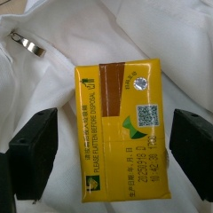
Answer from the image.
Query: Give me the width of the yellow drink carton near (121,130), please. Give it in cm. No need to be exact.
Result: About 4 cm
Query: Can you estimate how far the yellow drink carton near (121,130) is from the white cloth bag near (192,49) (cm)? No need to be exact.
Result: About 13 cm
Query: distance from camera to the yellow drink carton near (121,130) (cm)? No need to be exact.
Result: About 9 cm
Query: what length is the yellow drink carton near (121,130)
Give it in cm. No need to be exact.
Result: About 6 cm
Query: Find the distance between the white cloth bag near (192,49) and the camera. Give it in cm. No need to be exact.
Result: About 17 cm
